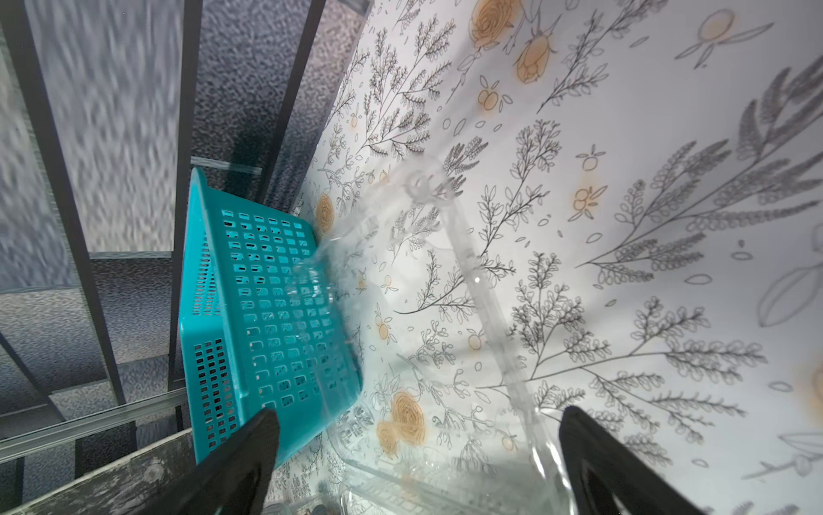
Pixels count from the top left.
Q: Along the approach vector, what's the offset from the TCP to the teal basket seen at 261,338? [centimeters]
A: 10.5cm
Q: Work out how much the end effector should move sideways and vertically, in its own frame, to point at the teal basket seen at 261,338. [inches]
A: 4.6in left; 2.3in down
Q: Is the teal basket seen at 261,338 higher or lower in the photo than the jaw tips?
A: higher
